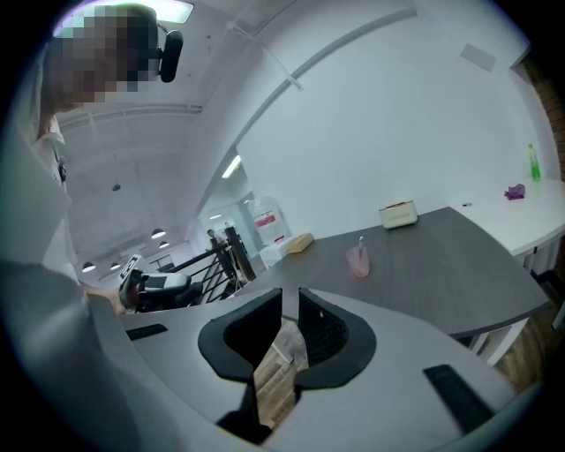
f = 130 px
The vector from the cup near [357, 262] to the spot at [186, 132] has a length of 344.0 cm.
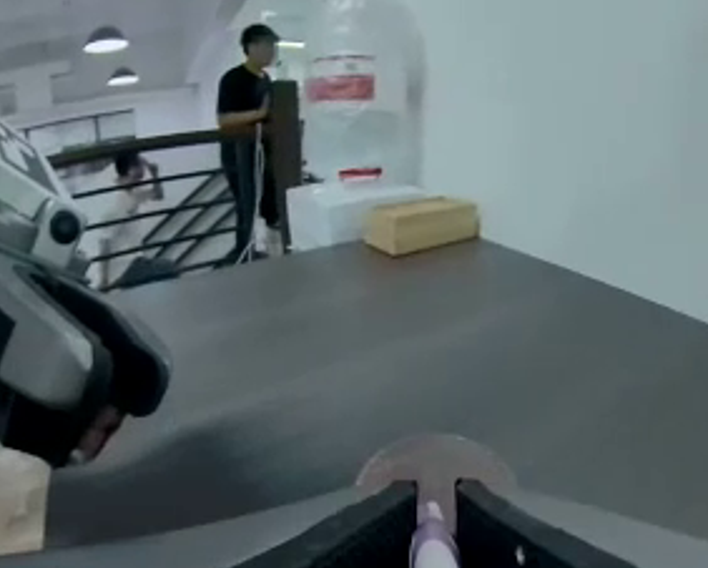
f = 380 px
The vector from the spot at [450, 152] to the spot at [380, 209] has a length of 24.1 cm.
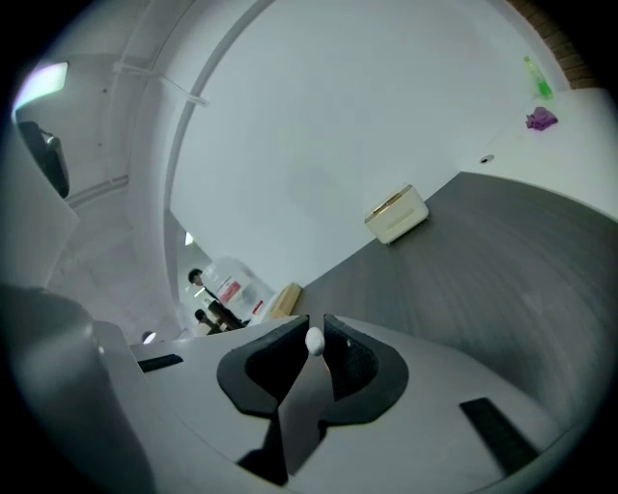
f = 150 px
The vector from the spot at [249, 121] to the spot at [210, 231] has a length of 73.8 cm.
